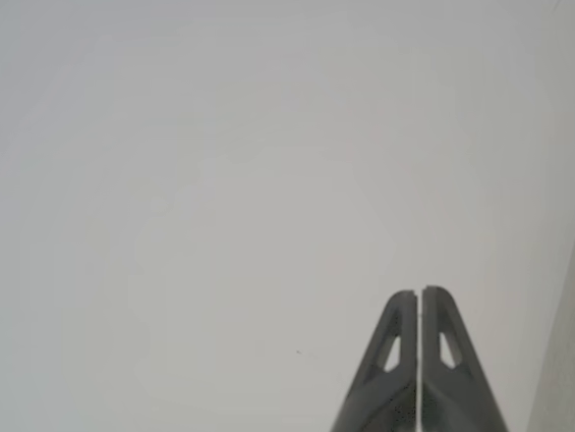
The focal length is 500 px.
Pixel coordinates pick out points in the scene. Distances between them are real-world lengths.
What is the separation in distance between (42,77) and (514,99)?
0.473m

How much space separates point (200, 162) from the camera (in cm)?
57.9

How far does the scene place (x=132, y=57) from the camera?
1.775ft

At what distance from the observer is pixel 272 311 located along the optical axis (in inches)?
25.48

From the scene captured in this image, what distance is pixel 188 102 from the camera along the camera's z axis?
553mm

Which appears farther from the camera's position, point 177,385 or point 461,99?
point 177,385

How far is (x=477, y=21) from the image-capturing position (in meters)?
0.472

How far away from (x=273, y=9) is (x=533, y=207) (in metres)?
0.345

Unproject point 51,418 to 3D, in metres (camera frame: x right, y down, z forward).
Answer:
(-0.305, 0.268, 0.749)

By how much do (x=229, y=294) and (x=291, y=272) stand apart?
0.272 ft

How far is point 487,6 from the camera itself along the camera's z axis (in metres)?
0.465

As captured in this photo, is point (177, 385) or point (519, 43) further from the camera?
point (177, 385)

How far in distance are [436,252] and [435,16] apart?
0.850ft

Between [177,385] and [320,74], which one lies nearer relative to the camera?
[320,74]

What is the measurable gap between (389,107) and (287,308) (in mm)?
279

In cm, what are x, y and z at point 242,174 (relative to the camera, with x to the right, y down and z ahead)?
(-4.6, -4.5, 57.8)

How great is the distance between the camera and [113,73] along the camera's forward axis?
55.0 cm

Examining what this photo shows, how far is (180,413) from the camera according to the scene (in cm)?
72.6

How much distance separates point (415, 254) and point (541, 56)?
25.8 centimetres

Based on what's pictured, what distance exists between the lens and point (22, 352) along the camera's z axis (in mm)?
708

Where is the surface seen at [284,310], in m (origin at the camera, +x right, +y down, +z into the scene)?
(-0.002, 0.117, 0.644)
